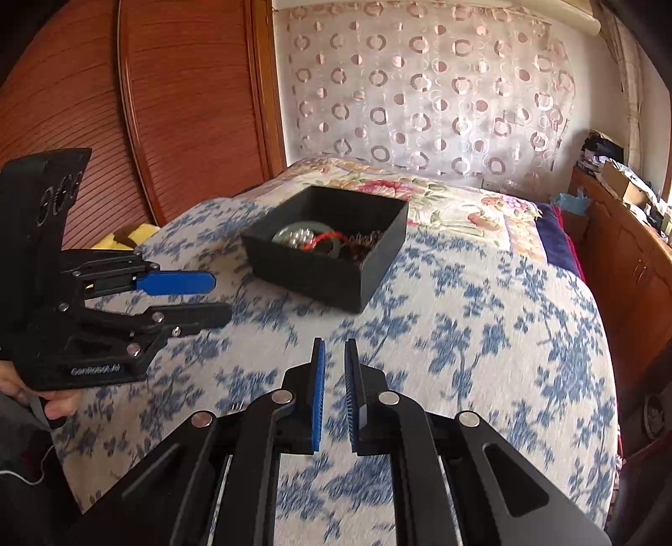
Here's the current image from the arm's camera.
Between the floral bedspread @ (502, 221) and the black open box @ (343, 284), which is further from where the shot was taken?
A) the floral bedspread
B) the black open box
A)
